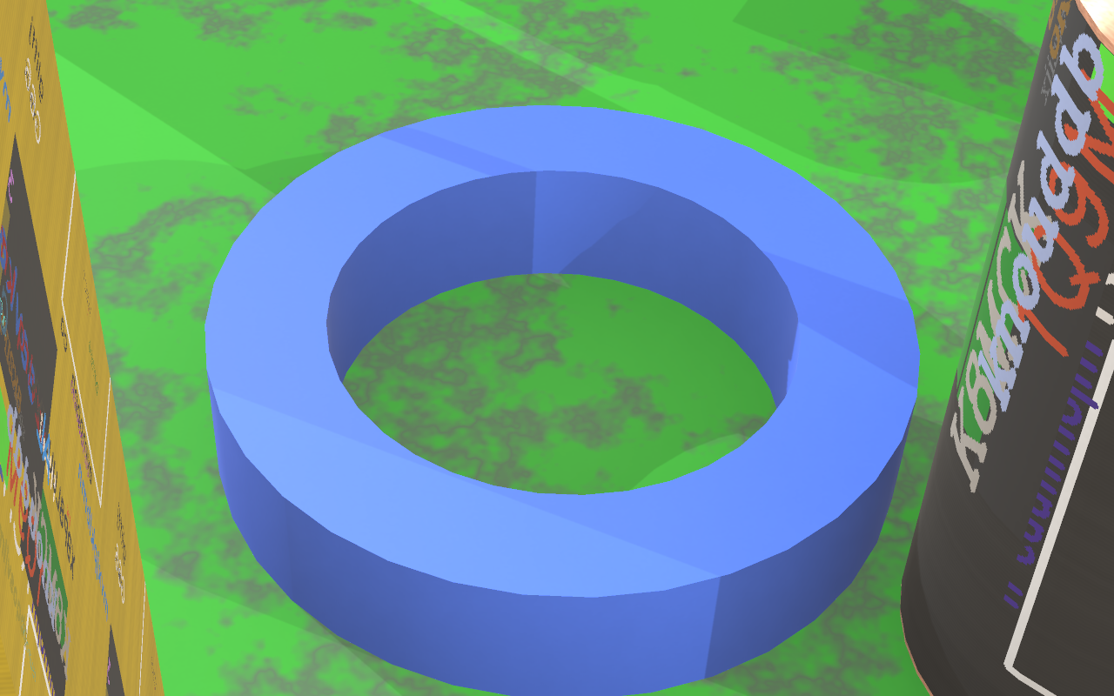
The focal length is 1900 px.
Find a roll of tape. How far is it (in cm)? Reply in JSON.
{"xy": [547, 558], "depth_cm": 26.9}
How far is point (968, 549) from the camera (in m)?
0.26
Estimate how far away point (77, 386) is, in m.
0.18
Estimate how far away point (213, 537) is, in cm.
30.1
